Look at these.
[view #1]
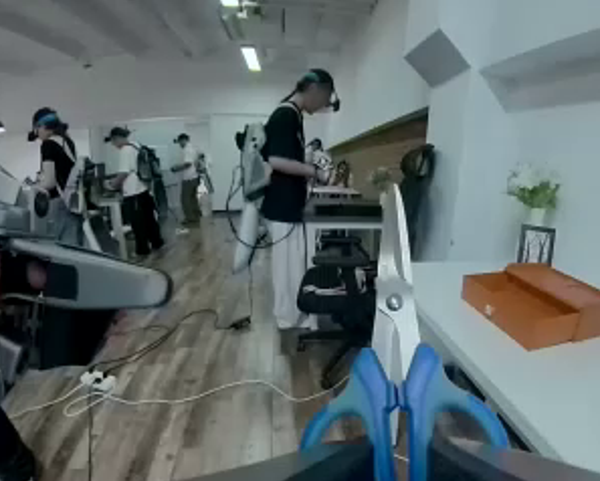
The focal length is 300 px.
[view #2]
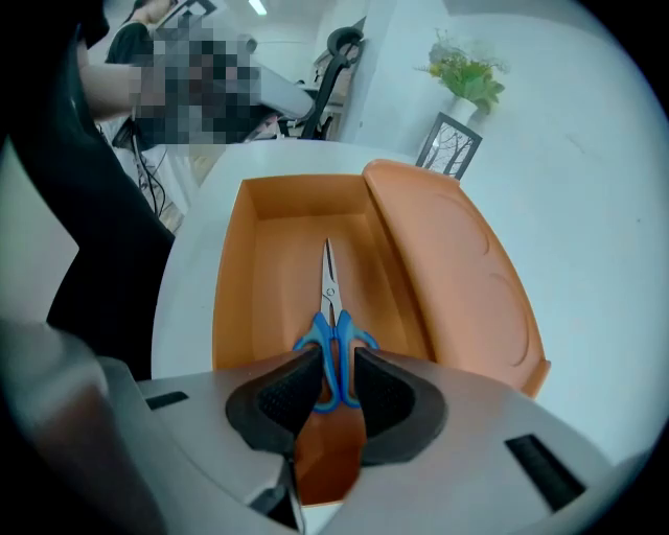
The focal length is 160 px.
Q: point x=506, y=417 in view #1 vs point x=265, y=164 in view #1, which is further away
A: point x=265, y=164 in view #1
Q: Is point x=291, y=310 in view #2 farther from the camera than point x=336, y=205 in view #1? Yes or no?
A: no
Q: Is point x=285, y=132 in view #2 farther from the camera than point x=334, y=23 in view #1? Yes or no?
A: no
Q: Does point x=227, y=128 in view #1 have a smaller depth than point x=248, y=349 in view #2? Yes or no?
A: no
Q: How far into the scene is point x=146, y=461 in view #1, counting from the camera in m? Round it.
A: 1.2
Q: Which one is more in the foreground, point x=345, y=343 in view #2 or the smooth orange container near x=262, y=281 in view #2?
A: point x=345, y=343 in view #2
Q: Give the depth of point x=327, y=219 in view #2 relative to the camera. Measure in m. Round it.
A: 0.2
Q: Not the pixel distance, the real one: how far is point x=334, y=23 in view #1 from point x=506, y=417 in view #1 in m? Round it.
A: 6.0
